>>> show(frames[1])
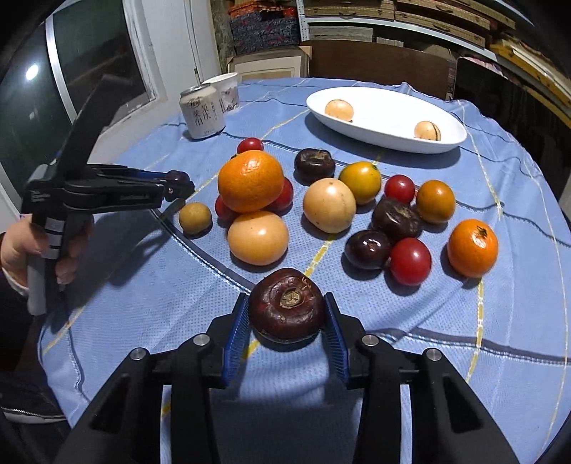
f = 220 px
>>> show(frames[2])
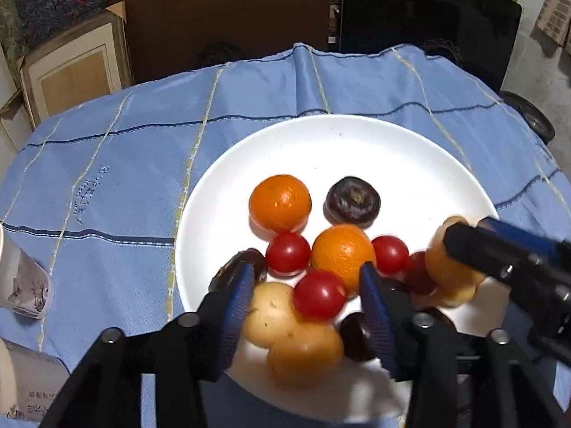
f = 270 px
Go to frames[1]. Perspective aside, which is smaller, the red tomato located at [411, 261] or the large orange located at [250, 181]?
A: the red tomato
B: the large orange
A
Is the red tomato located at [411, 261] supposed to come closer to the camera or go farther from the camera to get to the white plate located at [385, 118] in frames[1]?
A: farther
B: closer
A
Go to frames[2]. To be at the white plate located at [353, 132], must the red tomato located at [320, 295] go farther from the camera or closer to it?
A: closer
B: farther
B
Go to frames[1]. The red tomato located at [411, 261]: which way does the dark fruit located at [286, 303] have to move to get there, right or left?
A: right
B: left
A
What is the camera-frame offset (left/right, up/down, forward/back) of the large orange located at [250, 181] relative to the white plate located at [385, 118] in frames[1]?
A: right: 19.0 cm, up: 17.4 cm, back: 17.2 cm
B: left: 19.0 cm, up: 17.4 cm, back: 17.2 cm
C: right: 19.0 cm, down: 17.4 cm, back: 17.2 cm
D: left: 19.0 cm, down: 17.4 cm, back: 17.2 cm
D
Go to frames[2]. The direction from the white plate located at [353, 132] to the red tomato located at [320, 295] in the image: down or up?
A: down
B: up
A
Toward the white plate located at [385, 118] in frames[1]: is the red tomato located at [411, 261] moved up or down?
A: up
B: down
A
